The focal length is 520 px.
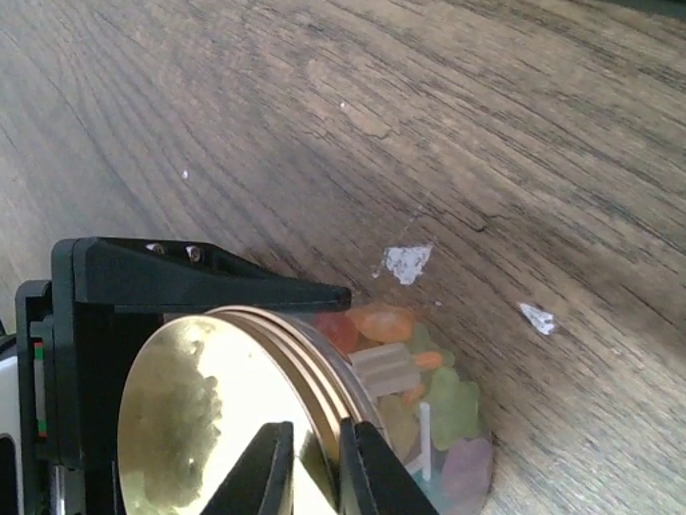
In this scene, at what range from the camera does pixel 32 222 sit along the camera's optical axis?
34.3 centimetres

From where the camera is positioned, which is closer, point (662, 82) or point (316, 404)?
point (316, 404)

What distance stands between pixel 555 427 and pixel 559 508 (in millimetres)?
21

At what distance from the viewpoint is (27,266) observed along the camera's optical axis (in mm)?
348

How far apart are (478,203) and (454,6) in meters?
0.059

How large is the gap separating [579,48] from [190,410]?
0.133 meters

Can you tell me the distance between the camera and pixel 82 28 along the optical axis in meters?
0.300

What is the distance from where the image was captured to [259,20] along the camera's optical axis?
0.678 ft

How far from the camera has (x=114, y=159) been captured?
27.5 centimetres

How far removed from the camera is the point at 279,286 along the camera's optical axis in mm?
152

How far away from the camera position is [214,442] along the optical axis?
0.392 feet

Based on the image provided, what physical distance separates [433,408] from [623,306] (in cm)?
5.3

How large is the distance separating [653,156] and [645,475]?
0.074 m

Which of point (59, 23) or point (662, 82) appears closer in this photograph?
point (662, 82)

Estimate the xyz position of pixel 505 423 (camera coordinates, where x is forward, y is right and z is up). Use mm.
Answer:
(145, 44, -46)

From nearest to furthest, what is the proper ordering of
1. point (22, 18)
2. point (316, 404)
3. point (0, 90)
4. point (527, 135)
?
point (316, 404), point (527, 135), point (22, 18), point (0, 90)

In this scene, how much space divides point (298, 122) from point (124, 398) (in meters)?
0.113

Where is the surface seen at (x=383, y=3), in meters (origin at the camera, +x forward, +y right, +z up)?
(0.171, 0.013, 0.083)

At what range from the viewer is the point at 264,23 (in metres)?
0.205

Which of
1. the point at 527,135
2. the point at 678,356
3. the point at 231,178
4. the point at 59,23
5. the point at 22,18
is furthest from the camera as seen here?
the point at 22,18

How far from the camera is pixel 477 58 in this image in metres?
0.151

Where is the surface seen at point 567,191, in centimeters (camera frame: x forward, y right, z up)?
(13.6, 5.7, 1.7)
